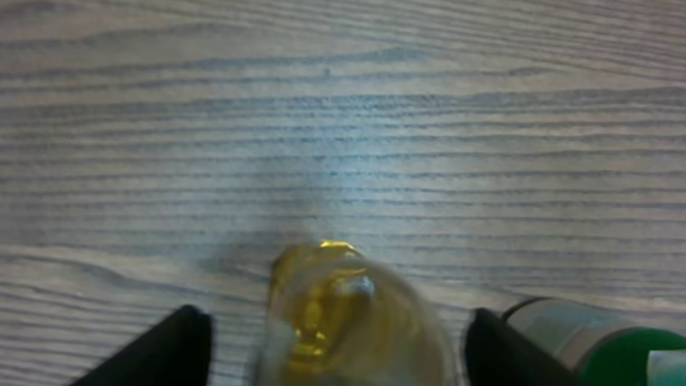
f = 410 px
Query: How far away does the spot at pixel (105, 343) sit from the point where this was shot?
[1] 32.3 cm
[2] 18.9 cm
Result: 2
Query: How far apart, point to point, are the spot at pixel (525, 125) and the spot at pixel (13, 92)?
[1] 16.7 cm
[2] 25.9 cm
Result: 2
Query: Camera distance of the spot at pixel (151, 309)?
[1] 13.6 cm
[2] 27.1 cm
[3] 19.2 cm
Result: 3
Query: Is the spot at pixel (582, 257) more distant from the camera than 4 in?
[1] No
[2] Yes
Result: 2
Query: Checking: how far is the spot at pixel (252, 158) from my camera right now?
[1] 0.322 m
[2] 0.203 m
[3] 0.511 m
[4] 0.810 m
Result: 2
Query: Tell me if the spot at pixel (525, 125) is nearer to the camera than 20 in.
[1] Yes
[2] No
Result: 1
